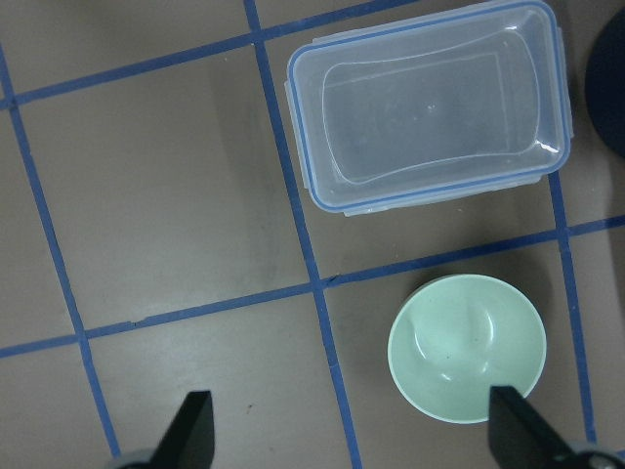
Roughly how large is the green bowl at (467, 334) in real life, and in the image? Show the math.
True size ≈ 13.5 cm
Opposite edges: (388, 348), (545, 348)
Size in the image = 545 - 388 = 157 px
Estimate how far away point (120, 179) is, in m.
0.438
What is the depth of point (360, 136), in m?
0.364
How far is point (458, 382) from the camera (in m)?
0.438
